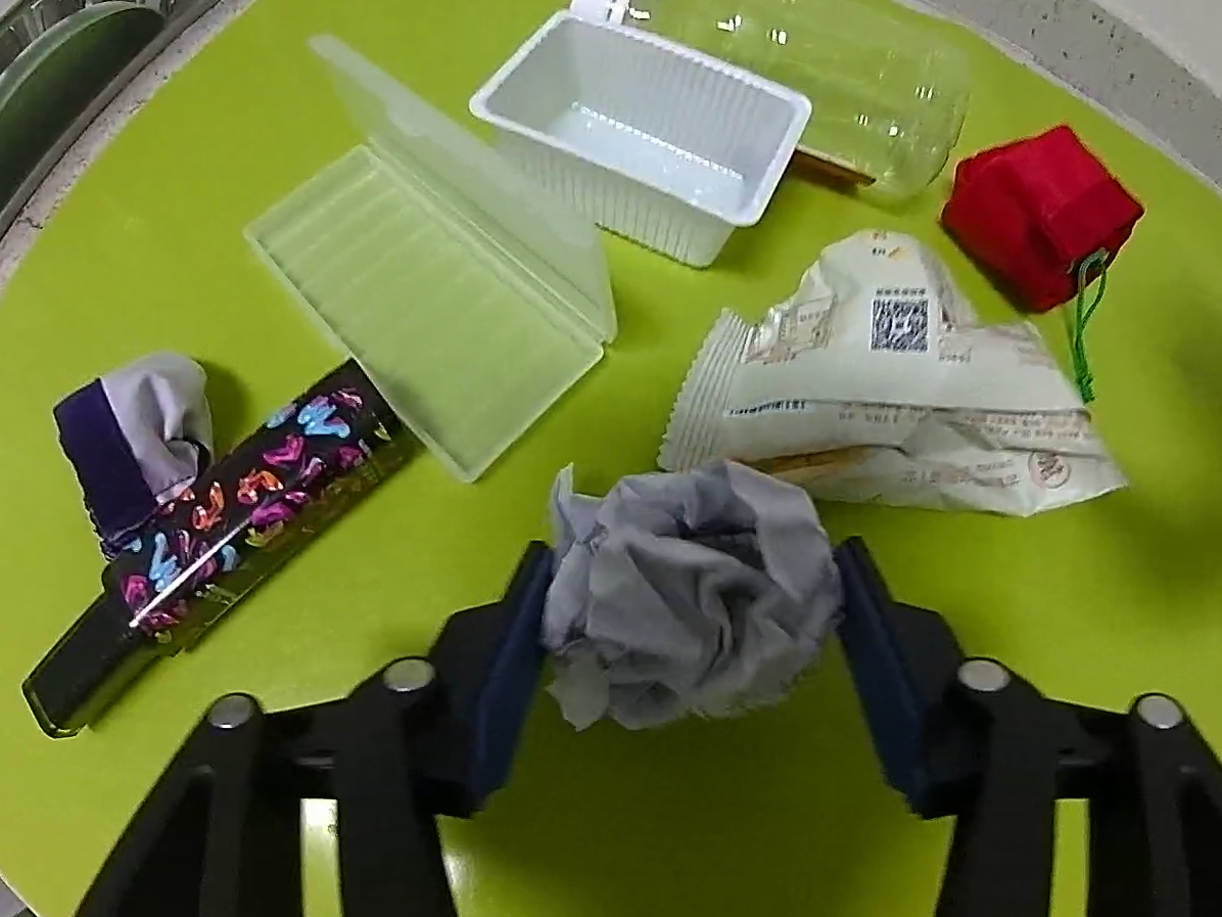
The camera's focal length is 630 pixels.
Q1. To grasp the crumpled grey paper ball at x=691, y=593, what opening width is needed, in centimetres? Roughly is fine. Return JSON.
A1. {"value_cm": 5}

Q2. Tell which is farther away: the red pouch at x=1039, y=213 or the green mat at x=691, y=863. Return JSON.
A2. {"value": "red pouch"}

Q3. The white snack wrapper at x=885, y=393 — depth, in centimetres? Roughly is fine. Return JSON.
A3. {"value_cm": 14}

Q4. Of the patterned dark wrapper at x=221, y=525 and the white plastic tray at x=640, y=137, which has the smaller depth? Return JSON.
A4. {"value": "patterned dark wrapper"}

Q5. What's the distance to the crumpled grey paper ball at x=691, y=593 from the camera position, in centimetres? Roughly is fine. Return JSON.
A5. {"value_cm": 10}

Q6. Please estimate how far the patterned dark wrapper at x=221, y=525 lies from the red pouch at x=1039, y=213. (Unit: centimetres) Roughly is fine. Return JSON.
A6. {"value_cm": 23}

